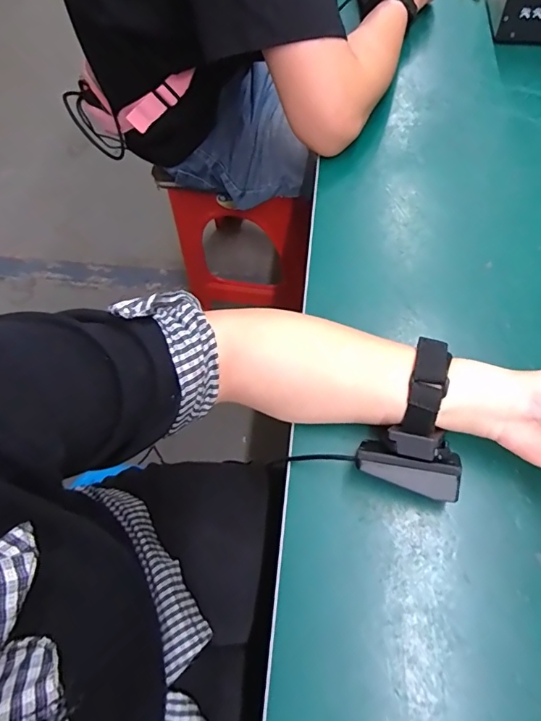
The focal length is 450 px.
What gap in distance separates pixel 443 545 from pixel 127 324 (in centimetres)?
26.4

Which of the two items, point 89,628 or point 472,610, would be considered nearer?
point 472,610

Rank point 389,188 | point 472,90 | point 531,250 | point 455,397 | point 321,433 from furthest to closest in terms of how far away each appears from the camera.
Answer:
point 472,90 → point 389,188 → point 531,250 → point 321,433 → point 455,397

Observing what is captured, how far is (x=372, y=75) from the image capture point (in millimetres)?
440

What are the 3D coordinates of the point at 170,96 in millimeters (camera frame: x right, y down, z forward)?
(-150, -406, 668)

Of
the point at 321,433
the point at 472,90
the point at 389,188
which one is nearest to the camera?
the point at 321,433

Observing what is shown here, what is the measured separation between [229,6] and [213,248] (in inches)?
38.64

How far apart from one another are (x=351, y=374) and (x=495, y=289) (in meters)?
0.19

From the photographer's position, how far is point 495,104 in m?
0.49

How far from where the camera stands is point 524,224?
41.3 cm

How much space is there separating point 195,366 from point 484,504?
0.23 meters

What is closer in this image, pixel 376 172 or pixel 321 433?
pixel 321 433

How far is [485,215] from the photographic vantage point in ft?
1.39

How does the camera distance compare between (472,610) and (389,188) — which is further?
(389,188)

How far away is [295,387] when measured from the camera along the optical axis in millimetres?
334

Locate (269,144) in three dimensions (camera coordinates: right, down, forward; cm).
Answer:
(-0.1, -34.0, 67.1)

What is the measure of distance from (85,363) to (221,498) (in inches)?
11.87

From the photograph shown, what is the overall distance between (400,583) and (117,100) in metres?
0.74

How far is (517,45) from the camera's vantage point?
1.745ft

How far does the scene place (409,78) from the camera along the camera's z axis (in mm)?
524

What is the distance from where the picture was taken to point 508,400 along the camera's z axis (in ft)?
0.92

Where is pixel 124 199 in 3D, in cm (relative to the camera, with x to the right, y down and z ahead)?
(-47.7, -54.6, 152.0)

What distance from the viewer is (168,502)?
1.712ft
